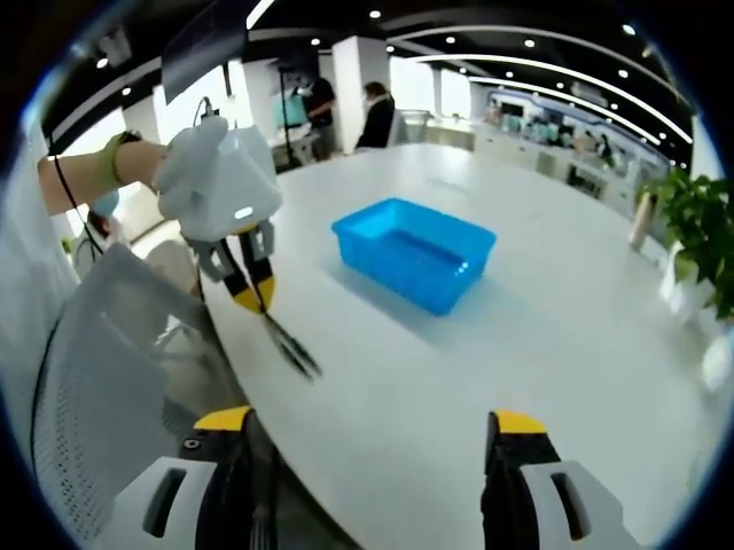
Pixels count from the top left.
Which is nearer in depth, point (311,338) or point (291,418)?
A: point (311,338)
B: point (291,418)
B
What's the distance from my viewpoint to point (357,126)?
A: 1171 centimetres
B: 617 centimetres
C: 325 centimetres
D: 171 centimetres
C
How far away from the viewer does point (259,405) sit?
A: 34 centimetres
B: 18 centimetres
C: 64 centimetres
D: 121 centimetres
B
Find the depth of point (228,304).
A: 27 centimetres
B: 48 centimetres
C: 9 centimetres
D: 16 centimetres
A
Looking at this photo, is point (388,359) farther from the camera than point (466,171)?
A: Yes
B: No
B
